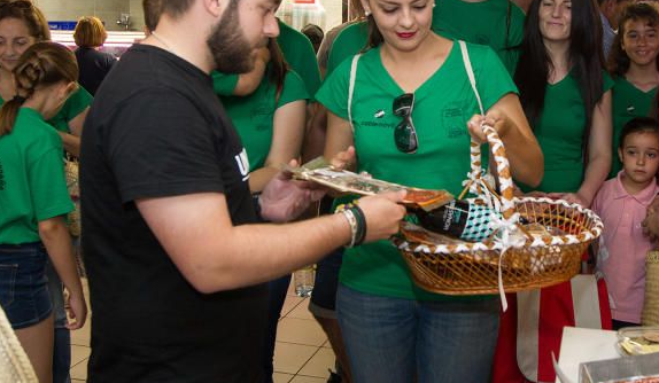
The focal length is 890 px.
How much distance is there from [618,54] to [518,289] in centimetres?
227

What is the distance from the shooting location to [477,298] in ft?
7.72

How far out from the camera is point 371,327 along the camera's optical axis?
2431 mm

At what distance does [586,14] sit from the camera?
3184mm

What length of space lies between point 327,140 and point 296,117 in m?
0.44

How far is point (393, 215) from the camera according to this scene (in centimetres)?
193

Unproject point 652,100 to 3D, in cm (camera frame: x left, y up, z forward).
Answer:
(-138, 39, 369)

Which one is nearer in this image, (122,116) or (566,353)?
(122,116)

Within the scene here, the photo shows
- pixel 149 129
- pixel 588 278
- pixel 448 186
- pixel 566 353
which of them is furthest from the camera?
pixel 588 278

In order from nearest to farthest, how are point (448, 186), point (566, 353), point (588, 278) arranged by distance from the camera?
1. point (566, 353)
2. point (448, 186)
3. point (588, 278)

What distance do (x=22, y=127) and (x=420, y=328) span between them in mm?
1471

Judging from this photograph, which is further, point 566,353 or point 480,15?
point 480,15

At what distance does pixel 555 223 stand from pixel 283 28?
5.20 ft

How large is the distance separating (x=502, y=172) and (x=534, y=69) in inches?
53.4

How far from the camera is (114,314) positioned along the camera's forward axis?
180cm

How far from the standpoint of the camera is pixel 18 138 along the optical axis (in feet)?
9.68

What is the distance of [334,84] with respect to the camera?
8.36ft

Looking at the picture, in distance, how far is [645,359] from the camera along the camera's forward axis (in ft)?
5.31

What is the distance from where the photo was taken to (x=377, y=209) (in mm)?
1906

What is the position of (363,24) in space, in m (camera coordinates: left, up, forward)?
(-0.13, 0.63, 3.34)

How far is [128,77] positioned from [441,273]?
0.83 m

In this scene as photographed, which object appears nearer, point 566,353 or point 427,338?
point 566,353

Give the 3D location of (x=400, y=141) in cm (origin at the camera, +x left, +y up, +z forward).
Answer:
(-19, 13, 235)
